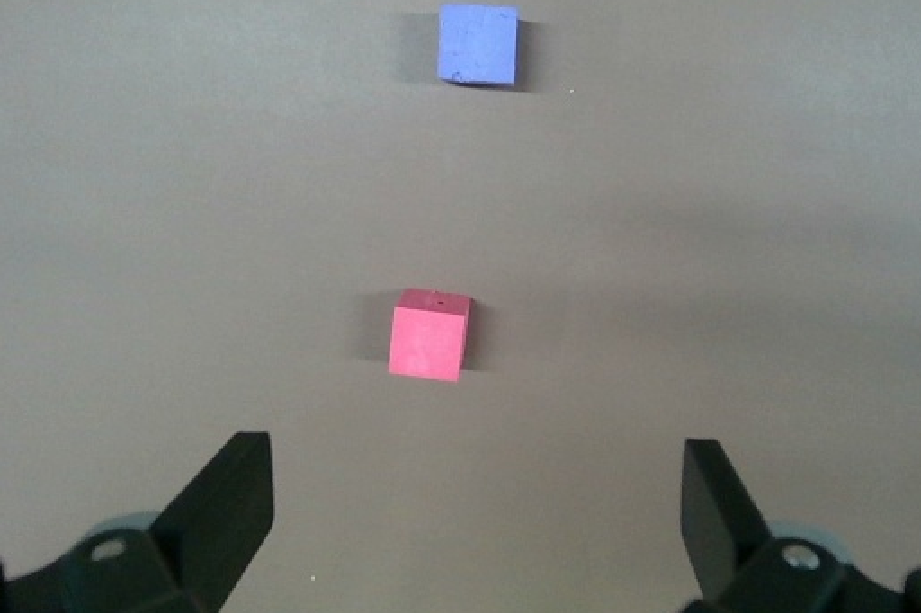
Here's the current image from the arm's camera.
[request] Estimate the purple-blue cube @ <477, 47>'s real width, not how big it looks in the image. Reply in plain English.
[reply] The purple-blue cube @ <477, 47> is roughly 2.4 in across.
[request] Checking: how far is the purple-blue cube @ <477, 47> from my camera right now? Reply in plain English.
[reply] Relative to the camera, the purple-blue cube @ <477, 47> sits at a depth of 21.7 in.
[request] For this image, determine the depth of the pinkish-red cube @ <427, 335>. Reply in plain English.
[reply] The pinkish-red cube @ <427, 335> is at a depth of 23.1 in.
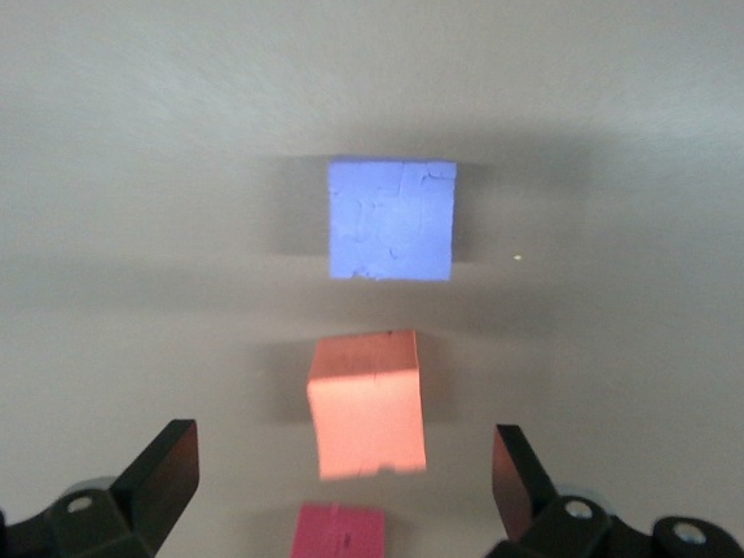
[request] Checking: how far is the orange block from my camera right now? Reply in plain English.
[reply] Relative to the camera, the orange block sits at a depth of 10.8 in.
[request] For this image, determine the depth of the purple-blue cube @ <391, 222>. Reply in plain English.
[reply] The purple-blue cube @ <391, 222> is at a depth of 9.8 in.
